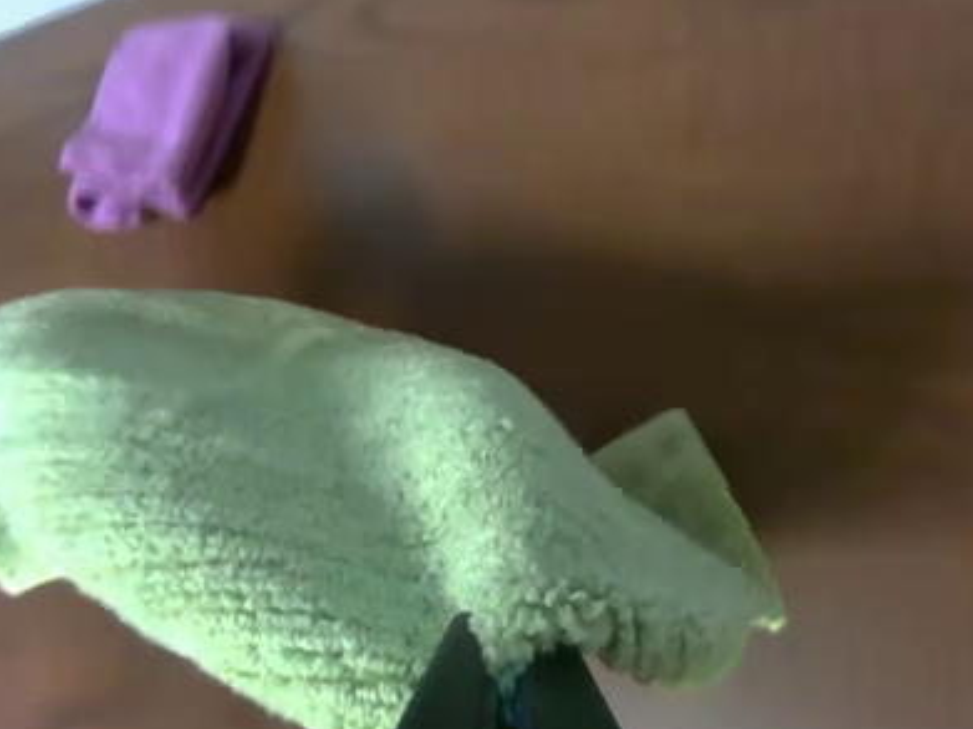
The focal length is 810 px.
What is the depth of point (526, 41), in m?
0.428
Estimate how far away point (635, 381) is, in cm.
33.7
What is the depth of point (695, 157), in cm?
35.3
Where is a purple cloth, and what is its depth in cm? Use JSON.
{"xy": [185, 70], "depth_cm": 53.3}
